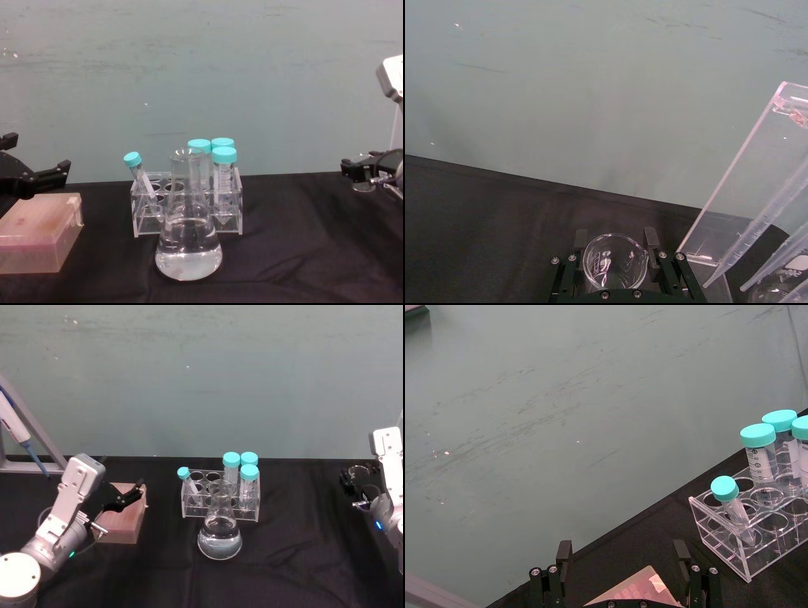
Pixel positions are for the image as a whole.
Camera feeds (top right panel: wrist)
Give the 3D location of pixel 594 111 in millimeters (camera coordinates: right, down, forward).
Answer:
(-30, -108, 660)

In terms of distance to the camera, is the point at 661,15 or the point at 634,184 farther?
the point at 634,184

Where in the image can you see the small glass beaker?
(615,259)

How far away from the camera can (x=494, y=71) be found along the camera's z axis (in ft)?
1.987

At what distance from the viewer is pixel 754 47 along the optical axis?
20.89 inches

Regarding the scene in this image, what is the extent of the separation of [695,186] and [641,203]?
22.42 inches

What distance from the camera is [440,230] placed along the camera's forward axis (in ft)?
0.752

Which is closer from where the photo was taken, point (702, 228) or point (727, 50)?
point (702, 228)

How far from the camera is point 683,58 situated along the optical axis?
55.7cm

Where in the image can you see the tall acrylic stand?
(754, 207)

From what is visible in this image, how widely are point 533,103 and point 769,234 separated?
0.576m

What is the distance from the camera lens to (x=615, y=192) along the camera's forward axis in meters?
0.854

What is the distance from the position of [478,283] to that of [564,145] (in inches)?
21.65

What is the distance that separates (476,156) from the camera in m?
0.787

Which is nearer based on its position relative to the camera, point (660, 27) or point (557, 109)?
point (660, 27)

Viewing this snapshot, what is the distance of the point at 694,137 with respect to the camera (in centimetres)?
68.9

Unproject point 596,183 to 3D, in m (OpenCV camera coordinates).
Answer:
(-0.031, 0.107, 0.836)

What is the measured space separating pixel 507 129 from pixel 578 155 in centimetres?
21.7

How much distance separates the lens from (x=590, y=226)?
26.7 cm
